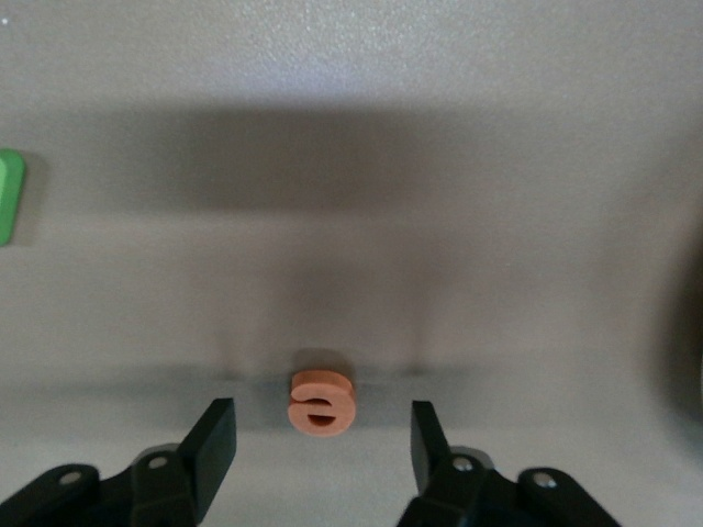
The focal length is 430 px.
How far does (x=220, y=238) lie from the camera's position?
0.457 feet

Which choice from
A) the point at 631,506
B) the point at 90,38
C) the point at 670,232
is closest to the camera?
the point at 90,38

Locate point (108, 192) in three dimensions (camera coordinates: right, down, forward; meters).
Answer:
(-0.078, -0.023, 0.133)

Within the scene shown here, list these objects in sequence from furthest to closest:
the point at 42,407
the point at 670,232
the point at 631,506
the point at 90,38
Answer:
the point at 631,506 > the point at 42,407 > the point at 670,232 > the point at 90,38

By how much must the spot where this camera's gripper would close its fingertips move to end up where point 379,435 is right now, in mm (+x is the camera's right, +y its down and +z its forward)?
(21, 9, 6)

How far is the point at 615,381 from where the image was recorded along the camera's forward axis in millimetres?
161

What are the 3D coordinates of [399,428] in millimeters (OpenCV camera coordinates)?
(18, 65, 169)

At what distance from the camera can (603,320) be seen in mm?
152

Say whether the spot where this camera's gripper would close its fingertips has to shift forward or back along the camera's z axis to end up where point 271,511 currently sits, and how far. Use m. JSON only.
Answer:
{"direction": "forward", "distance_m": 0.021}

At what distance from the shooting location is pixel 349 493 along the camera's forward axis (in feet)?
0.60

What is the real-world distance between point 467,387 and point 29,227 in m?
0.16

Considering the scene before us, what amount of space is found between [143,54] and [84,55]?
1.7 cm

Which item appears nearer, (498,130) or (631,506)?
(498,130)

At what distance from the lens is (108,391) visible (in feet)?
0.53

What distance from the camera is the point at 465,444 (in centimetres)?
17.3

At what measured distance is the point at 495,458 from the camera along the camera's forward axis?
0.576 feet

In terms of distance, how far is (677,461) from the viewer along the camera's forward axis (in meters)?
0.18

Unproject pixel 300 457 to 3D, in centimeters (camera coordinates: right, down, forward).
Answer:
(-2.2, 7.9, 17.4)

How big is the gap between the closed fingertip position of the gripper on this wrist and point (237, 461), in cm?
4.4

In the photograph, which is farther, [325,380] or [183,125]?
[325,380]

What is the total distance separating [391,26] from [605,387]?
0.15m

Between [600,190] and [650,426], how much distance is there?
0.10 meters

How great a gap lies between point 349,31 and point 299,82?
0.02 meters

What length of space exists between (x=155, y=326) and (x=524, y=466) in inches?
6.21

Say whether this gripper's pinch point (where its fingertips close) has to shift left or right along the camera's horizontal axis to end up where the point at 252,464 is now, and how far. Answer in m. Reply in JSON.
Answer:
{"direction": "left", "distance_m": 0.031}

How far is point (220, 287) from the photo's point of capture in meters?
0.14
